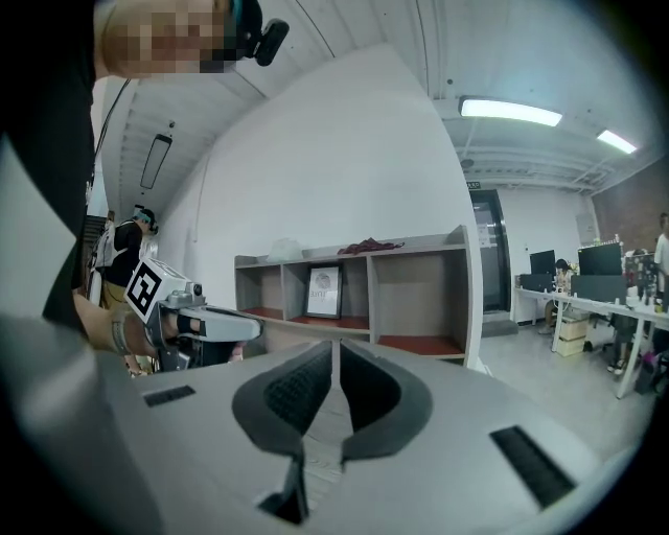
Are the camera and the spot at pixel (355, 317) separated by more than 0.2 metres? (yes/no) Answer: Yes
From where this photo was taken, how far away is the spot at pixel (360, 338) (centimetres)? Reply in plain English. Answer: The distance from the camera to the spot at pixel (360, 338) is 54.0 centimetres.
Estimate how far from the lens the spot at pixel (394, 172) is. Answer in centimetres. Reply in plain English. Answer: From the viewpoint of this photo, the spot at pixel (394, 172) is 51.5 centimetres away.
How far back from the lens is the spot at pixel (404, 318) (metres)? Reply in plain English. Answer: The spot at pixel (404, 318) is at a depth of 0.488 metres.
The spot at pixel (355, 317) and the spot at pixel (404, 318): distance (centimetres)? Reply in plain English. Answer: The vector from the spot at pixel (355, 317) to the spot at pixel (404, 318) has a length of 16.7 centimetres.
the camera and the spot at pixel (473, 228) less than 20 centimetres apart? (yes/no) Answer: No
